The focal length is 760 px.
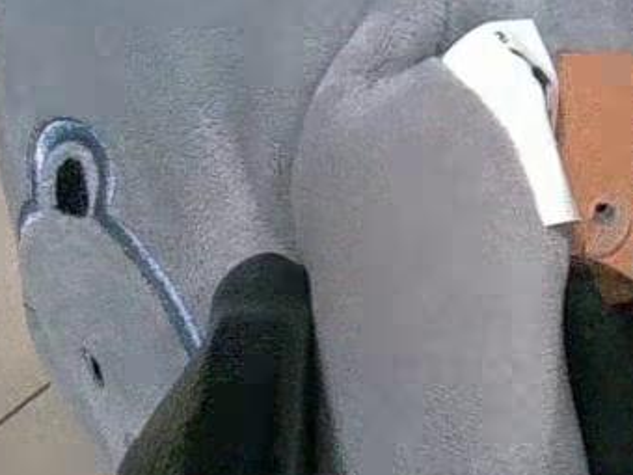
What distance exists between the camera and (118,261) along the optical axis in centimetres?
12.0

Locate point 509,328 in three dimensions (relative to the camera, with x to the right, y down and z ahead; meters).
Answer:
(0.019, 0.009, 0.073)

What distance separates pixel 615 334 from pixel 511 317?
1.0 centimetres

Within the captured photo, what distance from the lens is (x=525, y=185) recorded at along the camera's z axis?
82 mm

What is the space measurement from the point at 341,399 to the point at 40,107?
0.257 ft

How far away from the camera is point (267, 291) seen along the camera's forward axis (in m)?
0.09

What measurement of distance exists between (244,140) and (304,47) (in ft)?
0.05

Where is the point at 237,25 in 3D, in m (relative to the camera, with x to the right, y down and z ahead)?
(-0.011, -0.030, 0.108)

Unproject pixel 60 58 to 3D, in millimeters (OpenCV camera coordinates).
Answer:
(-41, -28, 122)

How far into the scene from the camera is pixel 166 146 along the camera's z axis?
0.371 feet

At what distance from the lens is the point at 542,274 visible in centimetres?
7.7

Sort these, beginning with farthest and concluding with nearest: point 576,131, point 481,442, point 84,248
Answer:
point 84,248 → point 576,131 → point 481,442

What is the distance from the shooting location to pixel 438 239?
0.08 metres

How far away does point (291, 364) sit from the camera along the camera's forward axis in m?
0.08

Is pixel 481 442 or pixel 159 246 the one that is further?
pixel 159 246

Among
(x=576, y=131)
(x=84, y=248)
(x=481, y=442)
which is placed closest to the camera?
(x=481, y=442)

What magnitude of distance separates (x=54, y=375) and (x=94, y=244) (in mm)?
38

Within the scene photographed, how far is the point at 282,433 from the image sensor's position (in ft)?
0.22

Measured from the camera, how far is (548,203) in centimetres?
8.4

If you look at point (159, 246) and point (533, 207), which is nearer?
point (533, 207)

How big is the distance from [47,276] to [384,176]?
0.07m

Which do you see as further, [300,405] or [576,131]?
[576,131]
